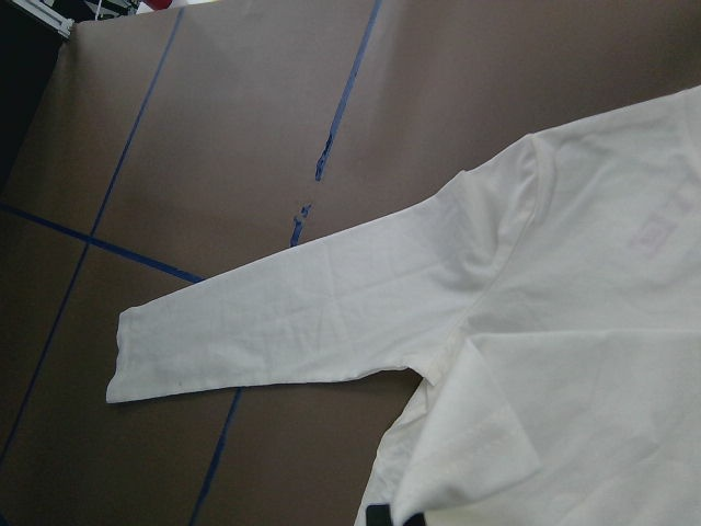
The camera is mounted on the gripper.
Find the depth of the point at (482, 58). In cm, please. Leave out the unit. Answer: 46.7
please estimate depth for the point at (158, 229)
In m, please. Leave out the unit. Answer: 0.674
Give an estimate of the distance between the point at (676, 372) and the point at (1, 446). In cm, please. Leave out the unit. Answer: 85.2
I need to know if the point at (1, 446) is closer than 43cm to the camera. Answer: No
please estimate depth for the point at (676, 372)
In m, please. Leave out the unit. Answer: 0.318
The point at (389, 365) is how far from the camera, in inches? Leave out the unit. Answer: 16.7
